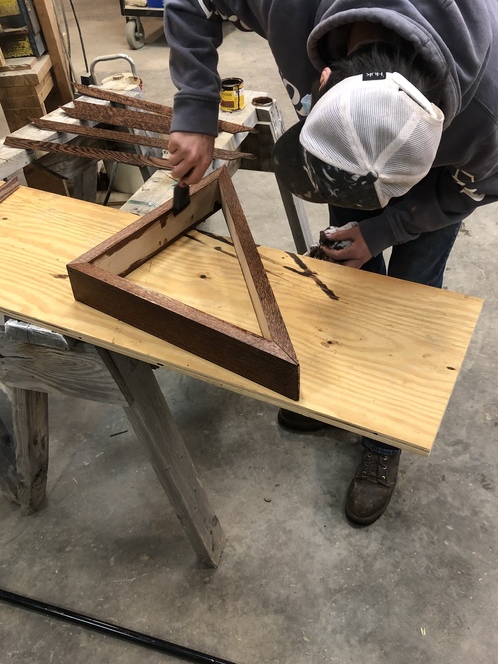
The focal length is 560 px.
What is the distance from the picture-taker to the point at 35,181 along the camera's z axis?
8.16 ft

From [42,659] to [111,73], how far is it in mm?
4415

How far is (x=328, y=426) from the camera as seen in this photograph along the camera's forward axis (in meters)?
2.01

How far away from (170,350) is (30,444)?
2.47 ft

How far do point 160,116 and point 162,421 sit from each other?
123cm

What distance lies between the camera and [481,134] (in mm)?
1031

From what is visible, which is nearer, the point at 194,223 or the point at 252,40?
the point at 194,223

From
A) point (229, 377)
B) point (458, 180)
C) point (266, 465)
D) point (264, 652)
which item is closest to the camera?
point (229, 377)

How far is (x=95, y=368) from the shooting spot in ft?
3.93

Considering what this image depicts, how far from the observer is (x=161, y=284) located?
46.9 inches

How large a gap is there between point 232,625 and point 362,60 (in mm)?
1394

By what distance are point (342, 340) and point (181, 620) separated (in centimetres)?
96

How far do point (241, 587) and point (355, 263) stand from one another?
3.16 ft

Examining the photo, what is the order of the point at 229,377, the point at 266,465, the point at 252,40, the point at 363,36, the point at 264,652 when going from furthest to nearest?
the point at 252,40 > the point at 266,465 > the point at 264,652 > the point at 229,377 > the point at 363,36

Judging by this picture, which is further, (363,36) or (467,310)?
(467,310)

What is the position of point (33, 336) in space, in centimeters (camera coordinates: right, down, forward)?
(-46, 1, 119)

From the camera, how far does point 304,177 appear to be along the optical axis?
1154mm

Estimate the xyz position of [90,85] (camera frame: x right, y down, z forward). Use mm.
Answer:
(-689, -1072, 2421)

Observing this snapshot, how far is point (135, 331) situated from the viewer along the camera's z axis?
1100mm

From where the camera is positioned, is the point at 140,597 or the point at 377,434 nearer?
the point at 377,434

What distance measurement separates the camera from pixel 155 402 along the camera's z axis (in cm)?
131

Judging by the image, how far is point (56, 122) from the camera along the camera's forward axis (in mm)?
1984

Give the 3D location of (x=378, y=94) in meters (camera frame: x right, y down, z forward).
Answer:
(0.17, -0.31, 0.73)
